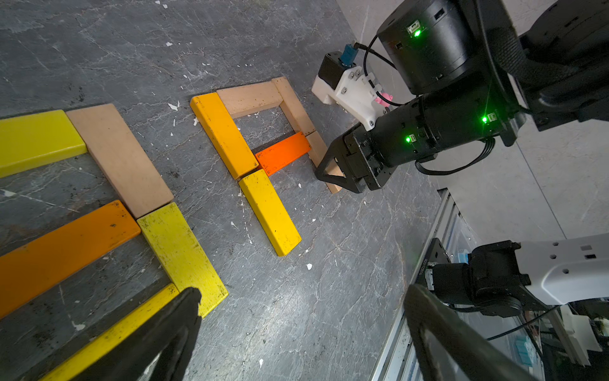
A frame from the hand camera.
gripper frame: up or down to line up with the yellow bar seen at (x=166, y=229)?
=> To aim directly at the yellow bar seen at (x=166, y=229), the end effector must shift, in its own frame, down.
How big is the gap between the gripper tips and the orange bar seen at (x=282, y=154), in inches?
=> I'd put it at 8 inches.
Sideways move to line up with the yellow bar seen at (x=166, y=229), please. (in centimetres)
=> Roughly 11 centimetres left.
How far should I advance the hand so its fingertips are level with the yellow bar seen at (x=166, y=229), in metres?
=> The yellow bar seen at (x=166, y=229) is 0.08 metres ahead.
